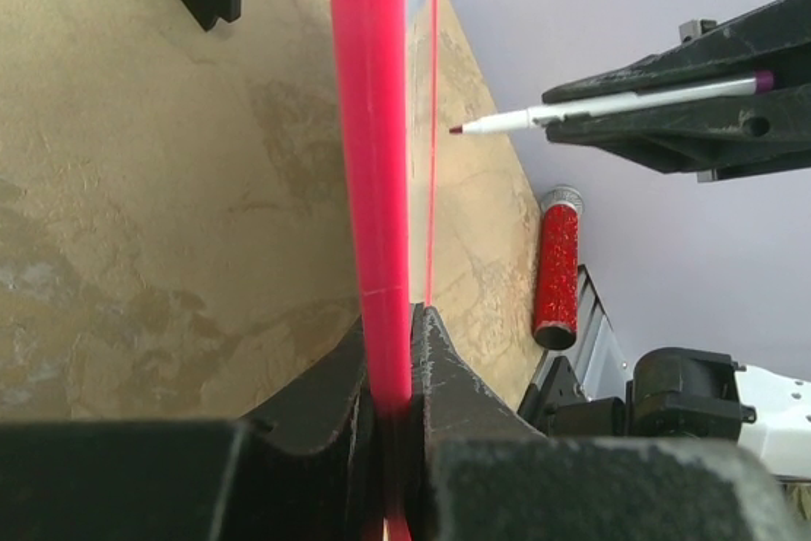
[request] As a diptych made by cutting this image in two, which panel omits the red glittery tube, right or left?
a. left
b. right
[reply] a
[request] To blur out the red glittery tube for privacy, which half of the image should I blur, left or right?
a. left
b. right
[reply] b
